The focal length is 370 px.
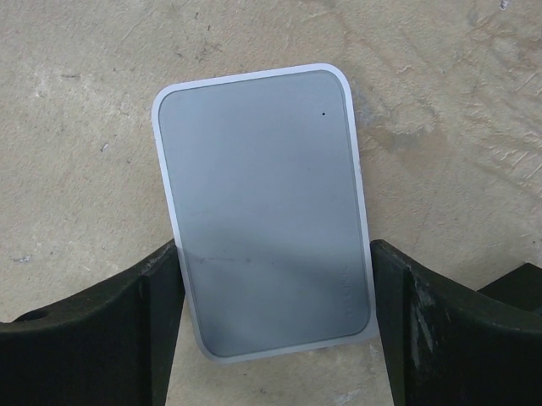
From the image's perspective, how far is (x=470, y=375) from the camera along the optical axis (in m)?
0.084

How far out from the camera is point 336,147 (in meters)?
0.148

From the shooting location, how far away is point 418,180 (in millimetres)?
153

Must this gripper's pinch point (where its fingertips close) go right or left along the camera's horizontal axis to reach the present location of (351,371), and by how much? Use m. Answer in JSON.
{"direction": "right", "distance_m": 0.033}

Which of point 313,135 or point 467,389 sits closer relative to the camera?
point 467,389

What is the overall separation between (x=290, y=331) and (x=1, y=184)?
0.131 m

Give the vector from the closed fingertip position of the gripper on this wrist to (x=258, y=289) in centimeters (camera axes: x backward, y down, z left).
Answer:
(-0.2, 0.7, 0.8)

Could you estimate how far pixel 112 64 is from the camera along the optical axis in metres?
0.145

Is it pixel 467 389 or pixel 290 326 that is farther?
pixel 290 326

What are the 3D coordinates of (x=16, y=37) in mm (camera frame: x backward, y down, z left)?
(-143, -63, 97)

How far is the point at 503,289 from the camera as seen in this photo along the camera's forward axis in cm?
15.2

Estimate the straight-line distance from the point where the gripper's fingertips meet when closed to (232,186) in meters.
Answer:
0.039

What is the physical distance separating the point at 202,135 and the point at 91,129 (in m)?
0.044

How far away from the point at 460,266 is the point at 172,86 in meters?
0.141

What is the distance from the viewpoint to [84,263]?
15.5 cm

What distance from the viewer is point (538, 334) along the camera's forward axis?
0.063 meters

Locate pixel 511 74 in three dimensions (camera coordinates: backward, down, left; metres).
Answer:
(-0.148, -0.054, -0.100)

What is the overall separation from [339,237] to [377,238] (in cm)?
1.8

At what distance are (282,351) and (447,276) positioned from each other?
0.261ft

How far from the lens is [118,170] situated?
15.0 cm

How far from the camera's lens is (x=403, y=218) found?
0.509ft

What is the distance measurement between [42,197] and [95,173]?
24mm

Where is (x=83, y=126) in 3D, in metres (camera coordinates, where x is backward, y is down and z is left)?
(-0.148, -0.030, 0.074)

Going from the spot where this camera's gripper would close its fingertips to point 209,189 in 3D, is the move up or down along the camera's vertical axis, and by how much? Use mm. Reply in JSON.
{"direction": "up", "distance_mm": 34}
